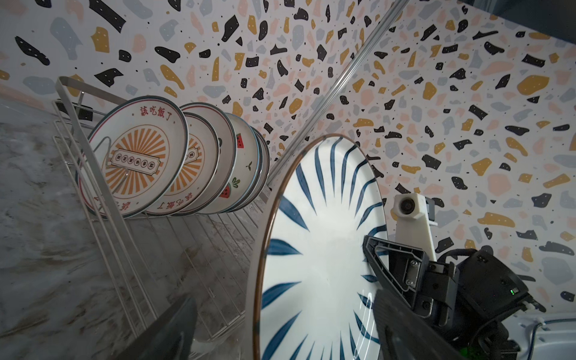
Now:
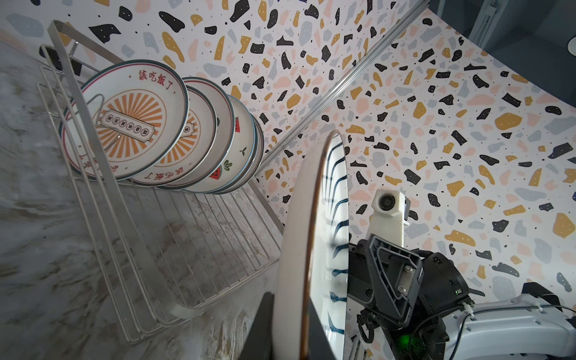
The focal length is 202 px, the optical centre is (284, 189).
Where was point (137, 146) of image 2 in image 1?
[146, 180]
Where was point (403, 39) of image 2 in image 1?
[400, 21]
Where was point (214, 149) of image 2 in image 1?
[219, 170]
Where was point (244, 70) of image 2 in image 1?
[242, 85]
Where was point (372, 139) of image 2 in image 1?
[382, 129]
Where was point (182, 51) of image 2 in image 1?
[181, 79]
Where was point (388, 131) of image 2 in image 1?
[398, 118]
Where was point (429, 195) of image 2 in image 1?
[453, 179]
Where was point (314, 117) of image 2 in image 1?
[319, 117]
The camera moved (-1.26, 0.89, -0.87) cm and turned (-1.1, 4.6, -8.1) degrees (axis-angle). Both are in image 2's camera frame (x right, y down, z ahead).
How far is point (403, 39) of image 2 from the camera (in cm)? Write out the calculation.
In image 1: (400, 21)
Lens distortion: small, but non-square pixels can throw off triangulation
Depth ≈ 81.8 cm
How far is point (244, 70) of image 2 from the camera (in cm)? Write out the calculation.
In image 1: (242, 85)
Lens distortion: small, but non-square pixels can throw off triangulation
Depth ≈ 61.0 cm
